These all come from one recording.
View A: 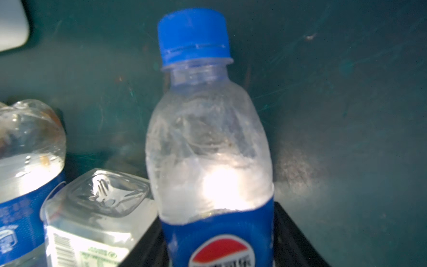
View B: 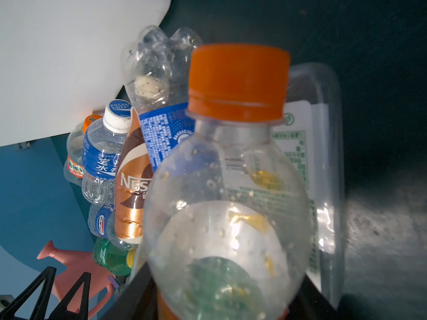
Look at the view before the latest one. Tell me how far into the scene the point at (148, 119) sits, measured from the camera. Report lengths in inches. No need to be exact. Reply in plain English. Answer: Somewhere near 5 inches.
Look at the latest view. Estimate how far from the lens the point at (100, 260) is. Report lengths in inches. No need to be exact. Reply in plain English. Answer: 12 inches, roughly.
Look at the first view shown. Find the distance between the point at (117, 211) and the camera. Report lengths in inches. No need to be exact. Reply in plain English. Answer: 4 inches from the camera.
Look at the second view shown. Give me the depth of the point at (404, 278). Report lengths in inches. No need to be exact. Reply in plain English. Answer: Roughly 4 inches from the viewpoint.
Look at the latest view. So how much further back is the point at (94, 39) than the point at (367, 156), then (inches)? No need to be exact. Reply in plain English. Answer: It's 2 inches deeper.
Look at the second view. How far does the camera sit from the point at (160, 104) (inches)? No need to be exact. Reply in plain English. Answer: I'd say 4 inches.
